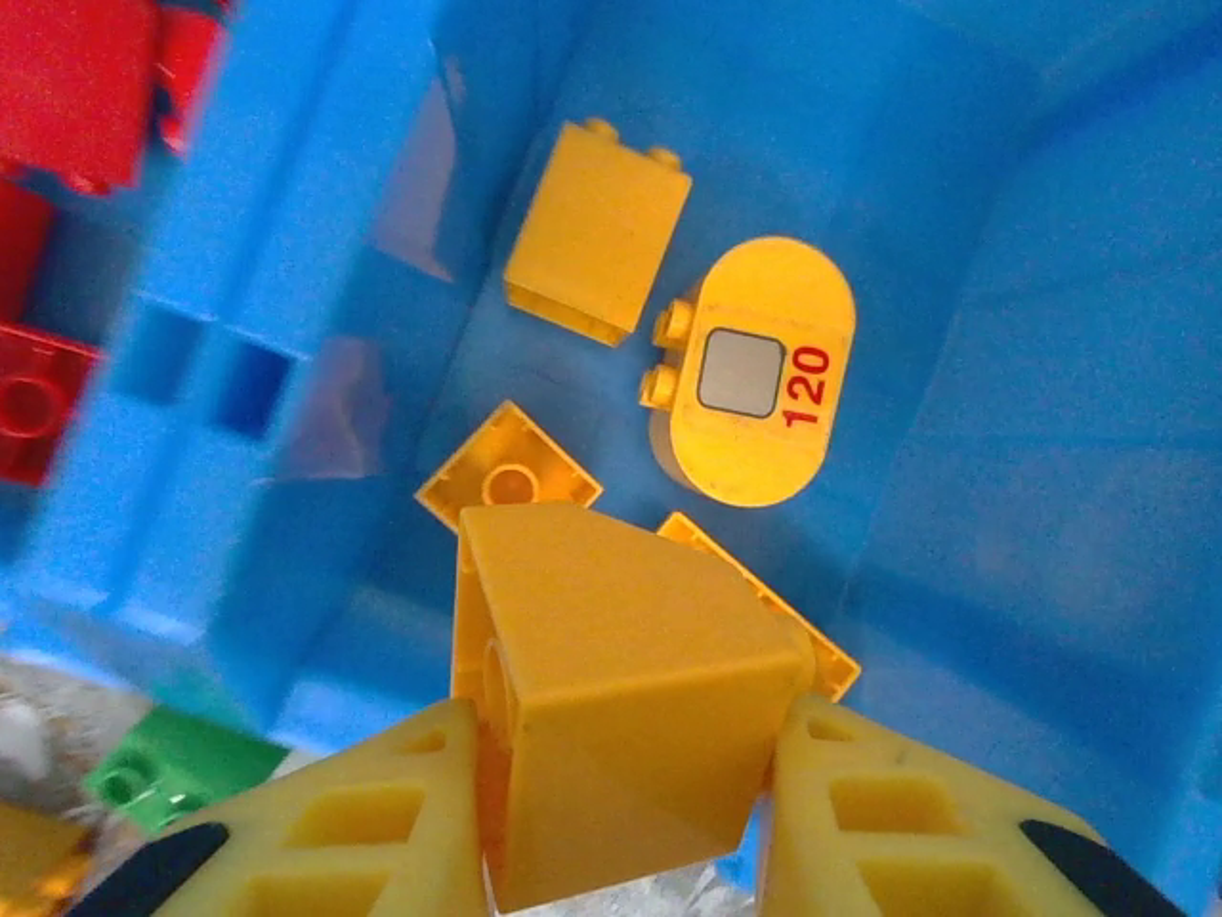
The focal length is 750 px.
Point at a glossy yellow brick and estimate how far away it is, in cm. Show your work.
Location: (596, 234)
Opposite edges: (560, 324), (629, 150)
Apparent size = sqrt((629 - 560)^2 + (324 - 150)^2) = 187 px
Physical size: about 4.6 cm
Distance = focal length * physical size / apparent size = 750 * 4.6 / 187 = 18.4 cm
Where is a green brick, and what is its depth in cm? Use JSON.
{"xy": [176, 765], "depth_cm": 16.9}
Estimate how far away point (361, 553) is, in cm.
17.5
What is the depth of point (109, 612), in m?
0.087
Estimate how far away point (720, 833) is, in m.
0.084
